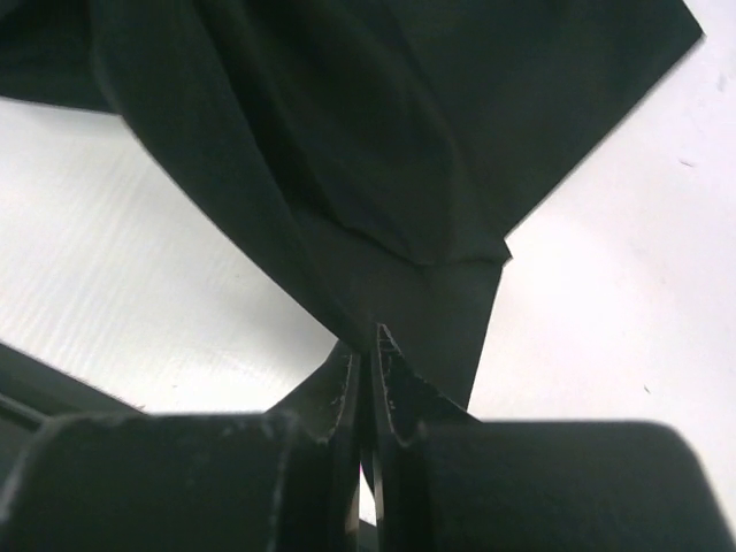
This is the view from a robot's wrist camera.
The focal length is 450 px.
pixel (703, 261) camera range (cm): 34.1
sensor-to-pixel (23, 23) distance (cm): 25.1
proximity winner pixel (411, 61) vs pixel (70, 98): pixel (70, 98)
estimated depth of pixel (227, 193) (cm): 27.5
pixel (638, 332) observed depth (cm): 33.5
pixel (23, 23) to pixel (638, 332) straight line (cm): 44.6
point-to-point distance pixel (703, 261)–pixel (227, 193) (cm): 35.3
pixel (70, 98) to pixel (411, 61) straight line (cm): 21.4
